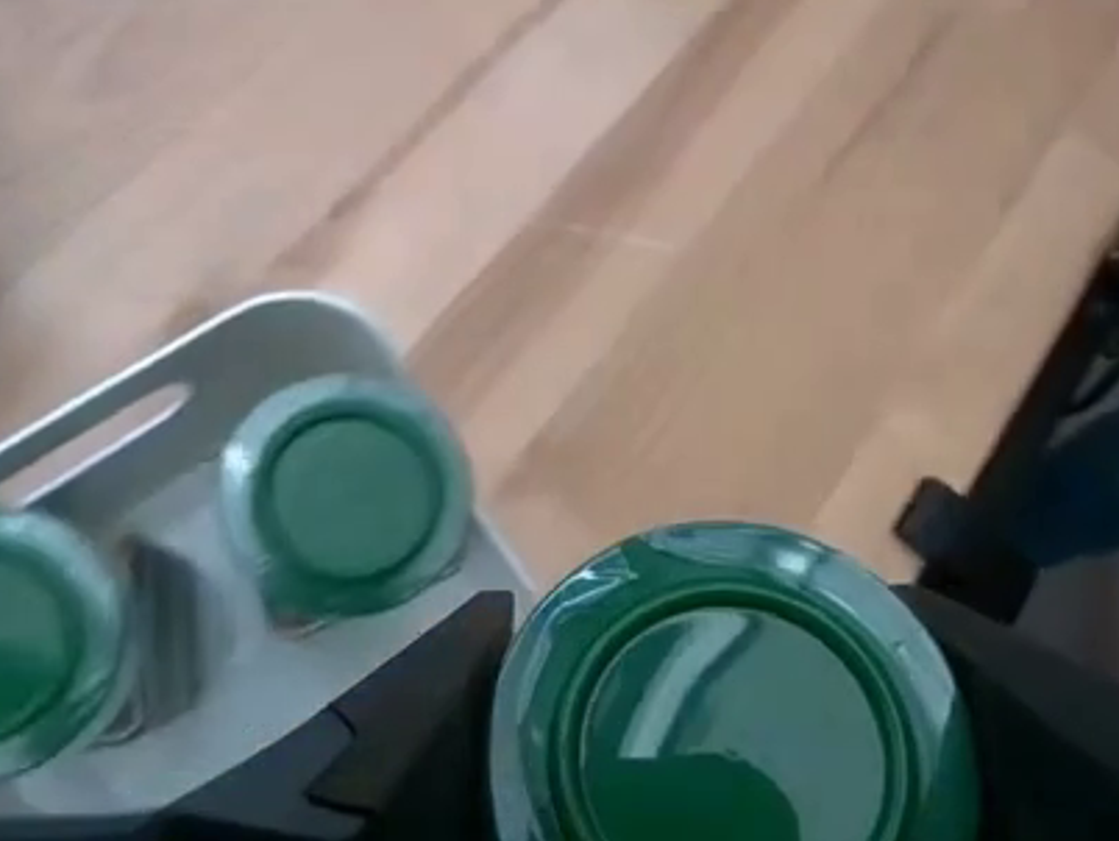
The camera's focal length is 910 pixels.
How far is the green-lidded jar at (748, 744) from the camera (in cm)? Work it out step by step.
Real span ≈ 4.2 cm
Endpoints: (491, 744), (970, 744)
Span in pixels = 970 − 491 = 479 px
Depth = focal length × real span / span in pixels = 910 × 4.2 / 479 = 8.0 cm
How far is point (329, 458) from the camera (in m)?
0.158
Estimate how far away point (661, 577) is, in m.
0.083
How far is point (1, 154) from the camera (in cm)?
25.3
